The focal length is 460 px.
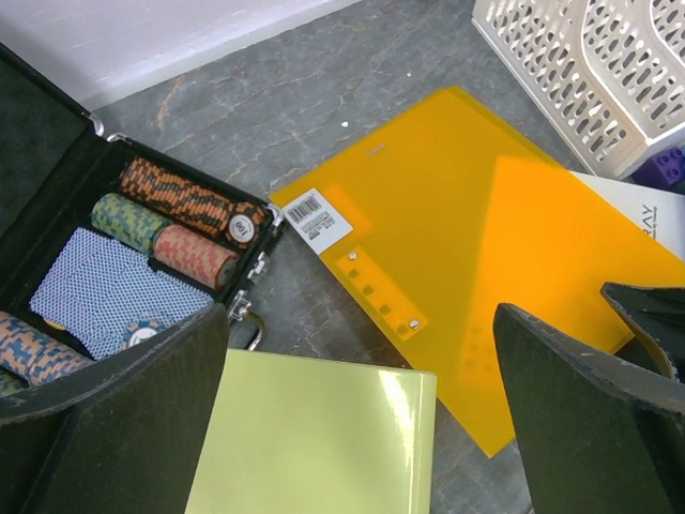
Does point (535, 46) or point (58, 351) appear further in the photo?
point (535, 46)

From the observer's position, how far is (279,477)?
23.5cm

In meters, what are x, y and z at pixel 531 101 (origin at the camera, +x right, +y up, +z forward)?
(0.213, 0.176, 0.510)

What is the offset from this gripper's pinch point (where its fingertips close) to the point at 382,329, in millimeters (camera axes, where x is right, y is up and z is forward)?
(28, -41, 233)

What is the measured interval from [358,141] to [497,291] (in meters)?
0.22

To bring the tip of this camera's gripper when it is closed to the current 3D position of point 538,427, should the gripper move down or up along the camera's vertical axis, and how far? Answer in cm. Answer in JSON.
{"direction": "down", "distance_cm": 2.3}

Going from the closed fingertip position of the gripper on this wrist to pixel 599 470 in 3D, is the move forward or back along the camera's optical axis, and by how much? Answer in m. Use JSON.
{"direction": "back", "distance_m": 0.068}

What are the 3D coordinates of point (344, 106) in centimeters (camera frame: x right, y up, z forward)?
(0.2, 16.9, 52.1)

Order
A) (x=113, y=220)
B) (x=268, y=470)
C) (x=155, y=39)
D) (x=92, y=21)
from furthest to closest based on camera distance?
(x=155, y=39) → (x=92, y=21) → (x=113, y=220) → (x=268, y=470)

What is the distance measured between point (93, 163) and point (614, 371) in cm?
50.2

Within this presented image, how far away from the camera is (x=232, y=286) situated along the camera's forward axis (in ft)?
1.40

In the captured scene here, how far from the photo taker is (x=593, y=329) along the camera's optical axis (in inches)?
14.49

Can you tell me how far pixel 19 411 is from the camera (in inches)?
2.75

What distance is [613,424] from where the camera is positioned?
0.08 m

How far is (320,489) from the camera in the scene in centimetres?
23.5

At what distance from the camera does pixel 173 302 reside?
1.440ft

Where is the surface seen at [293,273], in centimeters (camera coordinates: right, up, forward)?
(-4.8, -1.7, 46.6)

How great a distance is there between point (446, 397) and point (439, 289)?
9.4 cm

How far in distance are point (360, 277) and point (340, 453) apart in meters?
0.19

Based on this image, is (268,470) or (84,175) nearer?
(268,470)

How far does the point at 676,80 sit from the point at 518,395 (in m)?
0.45

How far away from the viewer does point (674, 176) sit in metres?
0.43

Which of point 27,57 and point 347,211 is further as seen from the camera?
point 27,57

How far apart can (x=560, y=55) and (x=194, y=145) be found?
391mm

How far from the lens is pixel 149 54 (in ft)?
1.79

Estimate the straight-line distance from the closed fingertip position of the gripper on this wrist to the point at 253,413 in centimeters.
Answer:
12.3

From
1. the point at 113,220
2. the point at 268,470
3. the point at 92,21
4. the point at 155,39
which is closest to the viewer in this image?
the point at 268,470
